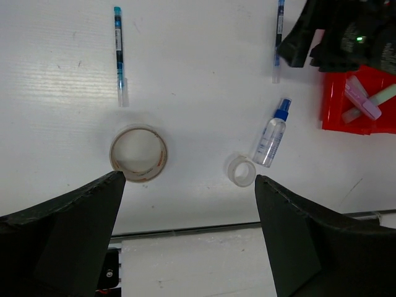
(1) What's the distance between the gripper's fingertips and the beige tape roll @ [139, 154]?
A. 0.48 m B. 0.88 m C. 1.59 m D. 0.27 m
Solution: D
